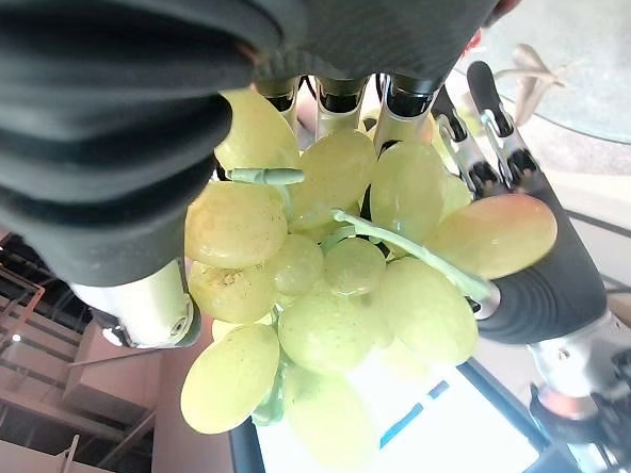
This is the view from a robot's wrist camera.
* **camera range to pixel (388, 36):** 2.7 inches
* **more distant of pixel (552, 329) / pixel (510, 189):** pixel (510, 189)
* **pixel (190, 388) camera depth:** 4.2 inches
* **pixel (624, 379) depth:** 6.8 inches
